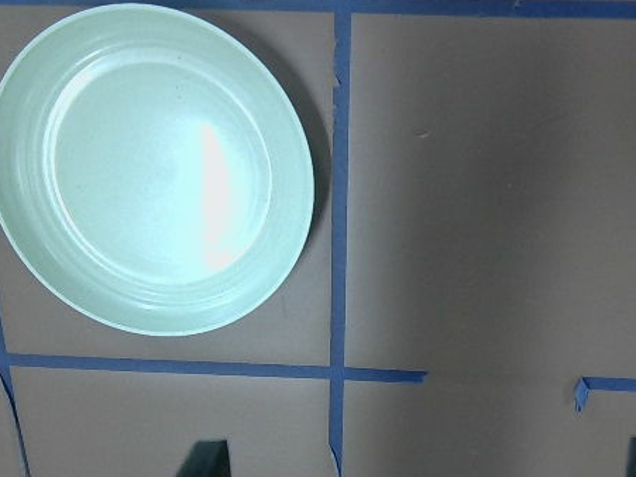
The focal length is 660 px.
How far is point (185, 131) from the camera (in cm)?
39.8
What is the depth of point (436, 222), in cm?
41.9
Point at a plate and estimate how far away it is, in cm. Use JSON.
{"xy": [150, 172], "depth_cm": 40.7}
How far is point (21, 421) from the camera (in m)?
0.479
